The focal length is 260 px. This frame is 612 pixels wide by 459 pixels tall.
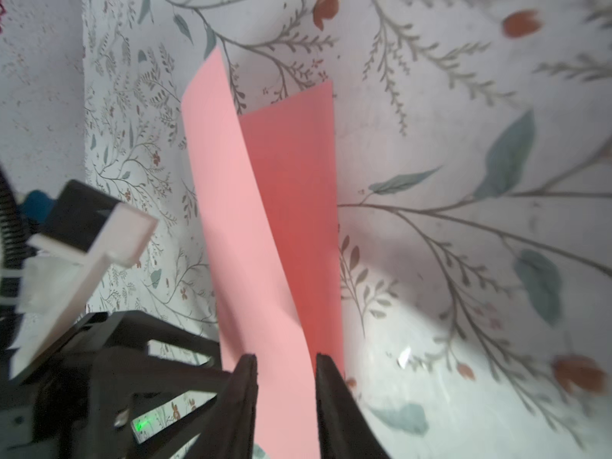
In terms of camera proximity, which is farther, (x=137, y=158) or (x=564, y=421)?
(x=137, y=158)

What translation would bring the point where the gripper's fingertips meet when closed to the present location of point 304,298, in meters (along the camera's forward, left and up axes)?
(0.051, -0.007, 0.012)

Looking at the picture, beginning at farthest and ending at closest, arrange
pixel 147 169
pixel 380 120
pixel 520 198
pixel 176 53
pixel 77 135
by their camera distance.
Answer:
pixel 77 135, pixel 147 169, pixel 176 53, pixel 380 120, pixel 520 198

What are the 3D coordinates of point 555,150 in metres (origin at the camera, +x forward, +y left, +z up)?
(0.085, -0.076, 0.023)

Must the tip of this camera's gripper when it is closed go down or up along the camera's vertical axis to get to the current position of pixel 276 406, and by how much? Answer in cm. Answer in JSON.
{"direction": "down", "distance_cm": 5.5}

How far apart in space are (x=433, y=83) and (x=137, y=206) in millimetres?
304

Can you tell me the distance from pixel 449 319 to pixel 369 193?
57 mm

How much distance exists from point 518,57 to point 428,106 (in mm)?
27

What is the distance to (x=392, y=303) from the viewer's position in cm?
11.9

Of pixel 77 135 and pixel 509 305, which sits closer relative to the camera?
pixel 509 305

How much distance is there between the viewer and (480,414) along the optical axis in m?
0.104

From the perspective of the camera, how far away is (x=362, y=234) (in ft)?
0.407

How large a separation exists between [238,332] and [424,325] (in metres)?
0.115

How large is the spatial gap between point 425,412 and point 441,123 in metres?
0.112

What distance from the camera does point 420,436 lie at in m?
0.118

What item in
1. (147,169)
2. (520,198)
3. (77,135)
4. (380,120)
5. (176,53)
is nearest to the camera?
(520,198)

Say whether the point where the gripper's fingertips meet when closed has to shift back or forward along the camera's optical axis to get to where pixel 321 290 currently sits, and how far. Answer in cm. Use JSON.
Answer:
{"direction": "forward", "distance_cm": 4.5}

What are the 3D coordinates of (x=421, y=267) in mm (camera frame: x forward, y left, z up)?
(111, -47, -15)

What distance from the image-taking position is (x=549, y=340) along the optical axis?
0.297ft

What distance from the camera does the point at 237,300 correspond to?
6.58 inches

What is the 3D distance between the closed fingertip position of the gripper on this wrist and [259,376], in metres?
0.084

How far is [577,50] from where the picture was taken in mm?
80

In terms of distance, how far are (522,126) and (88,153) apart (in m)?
0.514

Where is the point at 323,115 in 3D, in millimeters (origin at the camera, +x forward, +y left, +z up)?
(130, -8, 54)

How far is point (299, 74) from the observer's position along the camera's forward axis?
13.6 centimetres

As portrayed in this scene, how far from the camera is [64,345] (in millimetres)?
126

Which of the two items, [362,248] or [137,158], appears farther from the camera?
[137,158]
